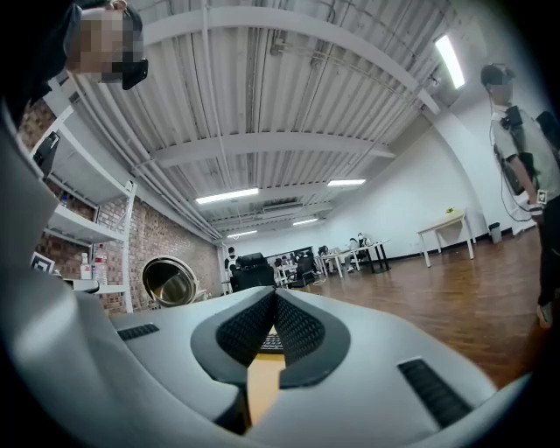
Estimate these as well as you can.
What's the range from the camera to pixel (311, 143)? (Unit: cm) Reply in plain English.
Looking through the camera, pixel (311, 143) is about 191 cm away.
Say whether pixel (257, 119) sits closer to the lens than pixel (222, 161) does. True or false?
True
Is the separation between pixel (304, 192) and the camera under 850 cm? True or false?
True
